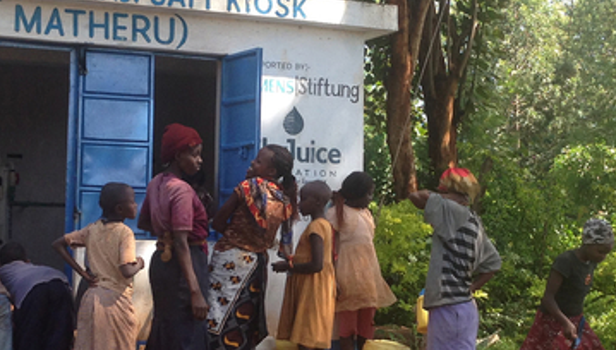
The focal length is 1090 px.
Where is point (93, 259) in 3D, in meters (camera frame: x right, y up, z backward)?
(-1.25, -0.50, -6.43)

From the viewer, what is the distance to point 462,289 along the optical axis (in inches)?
260

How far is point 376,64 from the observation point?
13495mm

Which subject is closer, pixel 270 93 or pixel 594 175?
pixel 270 93

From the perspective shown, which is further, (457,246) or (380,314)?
(380,314)

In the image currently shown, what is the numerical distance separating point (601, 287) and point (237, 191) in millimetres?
4915

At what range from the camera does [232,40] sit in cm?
848

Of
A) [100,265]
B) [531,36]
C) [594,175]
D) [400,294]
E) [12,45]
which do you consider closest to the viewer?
[100,265]

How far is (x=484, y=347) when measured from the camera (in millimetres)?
9997

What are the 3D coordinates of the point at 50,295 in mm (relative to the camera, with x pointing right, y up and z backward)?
(-1571, -741, -6719)

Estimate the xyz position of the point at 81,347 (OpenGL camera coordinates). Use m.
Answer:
(-1.30, -0.99, -6.31)

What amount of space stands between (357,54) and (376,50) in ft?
15.2

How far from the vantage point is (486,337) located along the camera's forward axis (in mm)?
10842

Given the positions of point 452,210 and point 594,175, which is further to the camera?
point 594,175

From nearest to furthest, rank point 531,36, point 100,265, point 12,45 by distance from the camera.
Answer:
point 100,265, point 12,45, point 531,36

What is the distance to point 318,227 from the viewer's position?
6940 millimetres

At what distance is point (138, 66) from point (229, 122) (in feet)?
2.66

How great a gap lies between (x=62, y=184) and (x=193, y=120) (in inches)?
74.4

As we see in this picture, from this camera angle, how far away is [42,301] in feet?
22.0

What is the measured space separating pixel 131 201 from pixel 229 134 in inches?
84.9

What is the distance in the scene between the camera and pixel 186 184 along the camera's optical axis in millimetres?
6479

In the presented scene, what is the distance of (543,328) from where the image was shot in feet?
23.0

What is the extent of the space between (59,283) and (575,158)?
7914 mm
